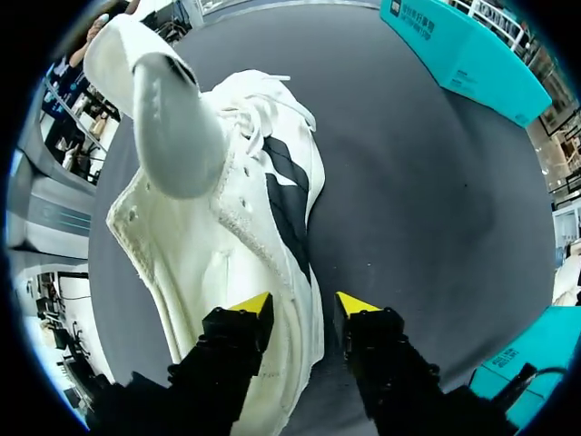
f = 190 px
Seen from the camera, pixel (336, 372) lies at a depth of 13.3cm.
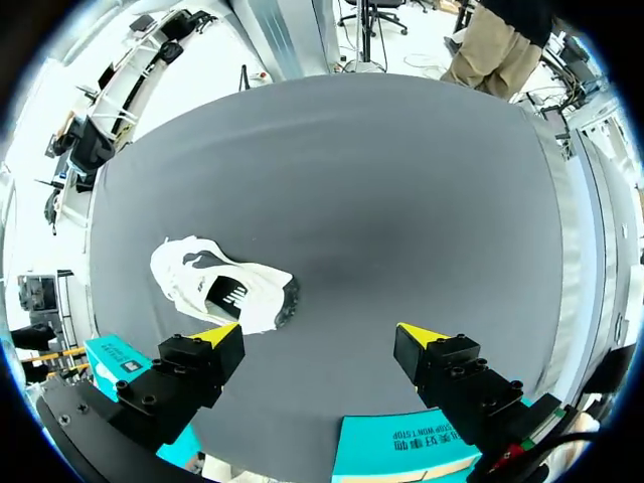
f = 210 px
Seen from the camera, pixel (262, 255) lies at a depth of 32.4cm.
